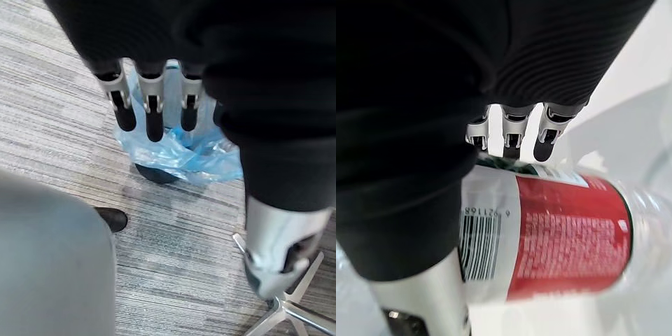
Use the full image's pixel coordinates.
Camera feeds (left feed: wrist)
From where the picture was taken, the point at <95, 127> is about 23.8in away.
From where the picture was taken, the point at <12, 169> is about 21.0in away.
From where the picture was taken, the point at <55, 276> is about 4.0in away.
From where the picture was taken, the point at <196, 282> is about 22.5in away.
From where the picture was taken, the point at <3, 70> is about 23.1in away.
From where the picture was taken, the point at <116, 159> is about 23.5in away.
